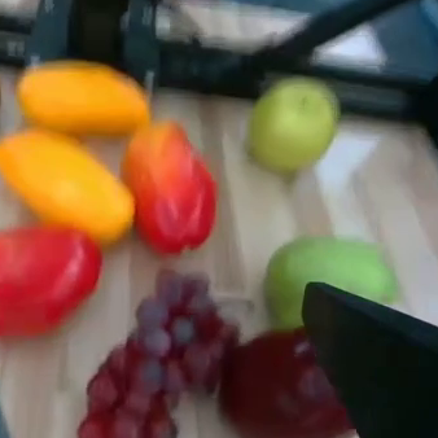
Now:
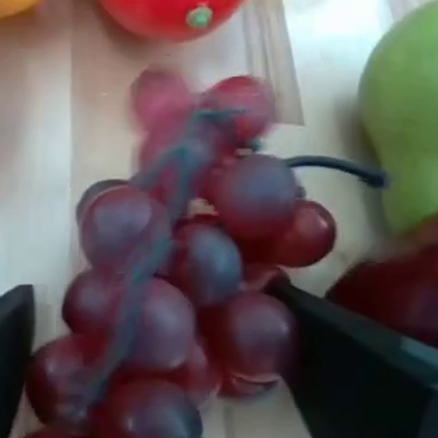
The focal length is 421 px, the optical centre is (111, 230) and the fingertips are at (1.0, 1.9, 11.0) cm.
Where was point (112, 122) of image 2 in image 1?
[147, 287]
